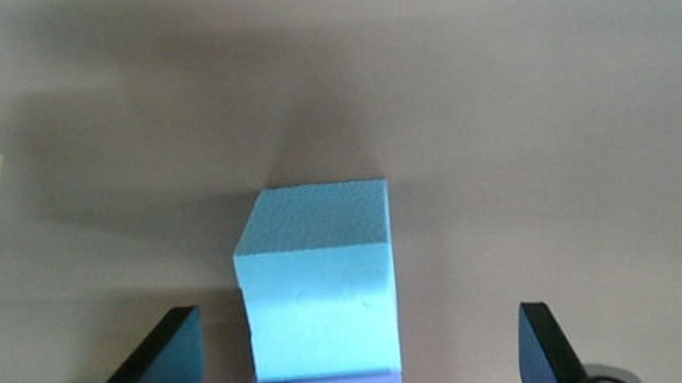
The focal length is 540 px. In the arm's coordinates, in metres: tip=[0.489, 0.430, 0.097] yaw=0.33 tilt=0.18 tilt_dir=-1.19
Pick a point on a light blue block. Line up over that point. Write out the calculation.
Light blue block: pixel (322, 298)
Going straight down, the gripper lands at: (366, 241)
Offset right in the picture ≈ -0.017 m
Offset up in the picture ≈ -0.021 m
Picture right, in the arm's axes = (cos(yaw), sin(yaw)) = (cos(0.33), sin(0.33)) = (0.946, 0.324)
Picture up, in the arm's axes = (-sin(yaw), cos(yaw)) = (-0.324, 0.946)
Move = offset right · picture right + offset up · picture up = -0.017 · (0.946, 0.324) + (-0.021) · (-0.324, 0.946) = (-0.009, -0.025) m
Goal = tip + move = (0.489, 0.430) + (-0.009, -0.025) = (0.480, 0.405) m
Length of the move = √((-0.009)² + (-0.025)²) = 0.027 m
Lined up to begin with (within 0.02 m)? 0.027 ≥ 0.02, so no
